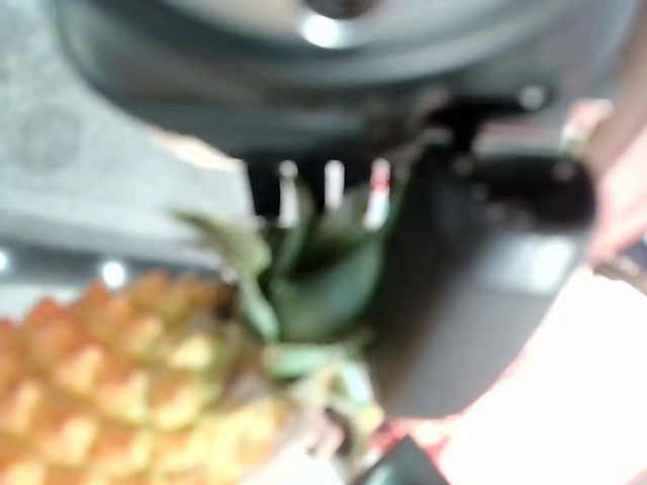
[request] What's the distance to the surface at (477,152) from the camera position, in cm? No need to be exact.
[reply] 6
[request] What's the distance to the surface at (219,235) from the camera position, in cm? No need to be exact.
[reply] 10
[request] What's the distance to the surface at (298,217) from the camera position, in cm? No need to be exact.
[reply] 10
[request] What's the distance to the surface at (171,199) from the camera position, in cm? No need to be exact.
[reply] 59
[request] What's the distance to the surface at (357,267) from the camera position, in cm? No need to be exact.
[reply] 9
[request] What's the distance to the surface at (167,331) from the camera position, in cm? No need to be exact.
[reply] 9
